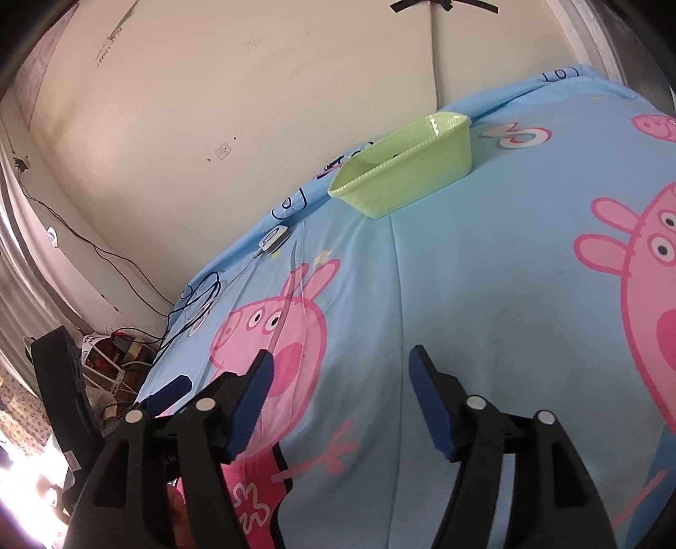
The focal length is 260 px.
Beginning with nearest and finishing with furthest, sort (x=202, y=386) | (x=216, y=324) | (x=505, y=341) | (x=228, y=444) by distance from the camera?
(x=228, y=444)
(x=505, y=341)
(x=202, y=386)
(x=216, y=324)

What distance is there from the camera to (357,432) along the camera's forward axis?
11.5cm

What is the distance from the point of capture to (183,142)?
392 millimetres

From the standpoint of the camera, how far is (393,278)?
7.23 inches

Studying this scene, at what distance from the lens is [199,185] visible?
0.46 meters

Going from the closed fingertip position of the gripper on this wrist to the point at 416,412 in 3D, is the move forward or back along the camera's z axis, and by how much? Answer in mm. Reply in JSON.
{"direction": "back", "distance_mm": 24}

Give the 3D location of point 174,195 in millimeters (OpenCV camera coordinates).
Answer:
(-378, -210, 473)

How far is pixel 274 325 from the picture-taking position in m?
0.25

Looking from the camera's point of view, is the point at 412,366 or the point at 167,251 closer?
the point at 412,366

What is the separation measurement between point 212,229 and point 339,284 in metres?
0.45

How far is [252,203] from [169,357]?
0.37m

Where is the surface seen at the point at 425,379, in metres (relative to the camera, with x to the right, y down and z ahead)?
(0.033, 0.035, 0.092)

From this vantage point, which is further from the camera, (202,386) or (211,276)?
(211,276)

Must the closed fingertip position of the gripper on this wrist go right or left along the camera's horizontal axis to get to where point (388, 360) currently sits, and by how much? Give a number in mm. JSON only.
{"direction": "right", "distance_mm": 25}

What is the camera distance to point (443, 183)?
22.9cm

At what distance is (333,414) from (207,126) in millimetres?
519

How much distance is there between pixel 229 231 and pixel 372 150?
14.14 inches

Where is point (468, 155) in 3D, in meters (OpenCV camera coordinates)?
(0.123, -0.128, 0.205)

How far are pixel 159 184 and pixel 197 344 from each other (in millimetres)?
385

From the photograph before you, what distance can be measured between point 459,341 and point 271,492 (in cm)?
13.7

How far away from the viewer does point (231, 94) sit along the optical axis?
33.8 centimetres

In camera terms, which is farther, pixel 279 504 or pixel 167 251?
pixel 167 251

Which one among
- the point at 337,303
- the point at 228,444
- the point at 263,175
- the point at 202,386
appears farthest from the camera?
the point at 263,175

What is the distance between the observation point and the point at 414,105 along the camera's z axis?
1.118 ft

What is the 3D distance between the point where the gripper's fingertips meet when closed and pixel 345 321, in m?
0.06

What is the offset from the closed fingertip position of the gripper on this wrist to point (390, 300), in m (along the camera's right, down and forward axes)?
(0.032, -0.028, 0.041)

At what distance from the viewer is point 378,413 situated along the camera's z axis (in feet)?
0.38
